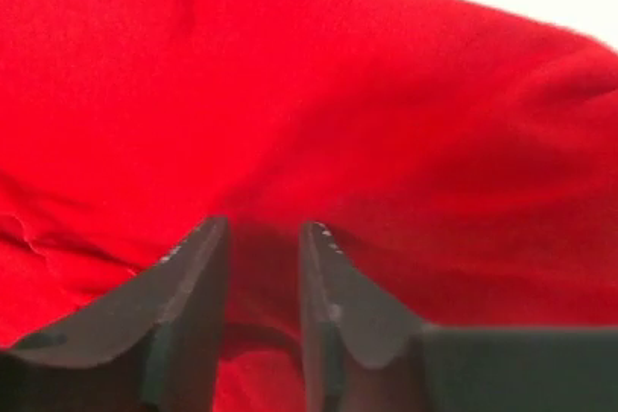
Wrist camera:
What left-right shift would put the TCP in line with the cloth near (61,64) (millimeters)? Left: 64 millimeters
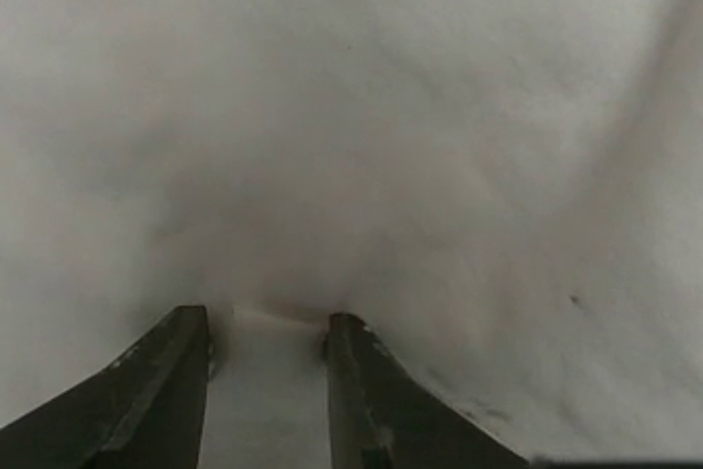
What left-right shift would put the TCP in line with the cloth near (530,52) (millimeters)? Right: 43 millimeters
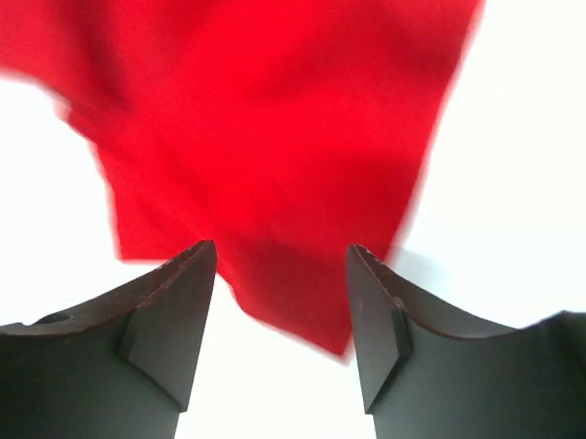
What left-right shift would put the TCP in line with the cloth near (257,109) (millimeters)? Left: 11 millimeters
